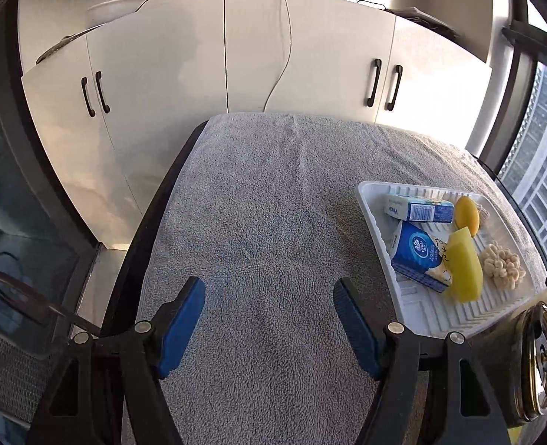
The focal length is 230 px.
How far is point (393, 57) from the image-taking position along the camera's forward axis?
38.2cm

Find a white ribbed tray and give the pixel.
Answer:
(372, 204)

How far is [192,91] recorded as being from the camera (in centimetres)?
46.0

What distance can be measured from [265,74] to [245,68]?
4.8 cm

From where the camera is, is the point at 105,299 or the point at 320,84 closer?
the point at 320,84

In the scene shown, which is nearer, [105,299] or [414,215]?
[414,215]

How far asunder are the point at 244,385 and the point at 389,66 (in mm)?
634

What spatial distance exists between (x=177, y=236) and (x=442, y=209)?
0.287 m

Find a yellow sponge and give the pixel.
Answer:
(464,269)

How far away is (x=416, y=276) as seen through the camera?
0.187 m

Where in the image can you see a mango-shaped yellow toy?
(468, 213)

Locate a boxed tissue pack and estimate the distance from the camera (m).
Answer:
(418, 210), 0.203 m

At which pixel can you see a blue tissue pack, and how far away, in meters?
[416, 254], 0.184 meters

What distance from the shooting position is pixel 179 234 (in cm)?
22.0

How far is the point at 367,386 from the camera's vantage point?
13.2 centimetres

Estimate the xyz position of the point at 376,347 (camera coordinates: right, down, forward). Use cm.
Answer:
(3.5, 4.2, 6.4)

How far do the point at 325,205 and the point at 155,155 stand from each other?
0.553m

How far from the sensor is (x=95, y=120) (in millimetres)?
473

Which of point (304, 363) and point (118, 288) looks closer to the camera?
point (304, 363)

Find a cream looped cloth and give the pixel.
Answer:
[501, 265]

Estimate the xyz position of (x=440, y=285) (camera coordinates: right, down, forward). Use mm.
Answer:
(164, 61, 175)

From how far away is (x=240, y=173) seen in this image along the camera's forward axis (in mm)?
295

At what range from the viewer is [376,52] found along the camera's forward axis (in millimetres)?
379
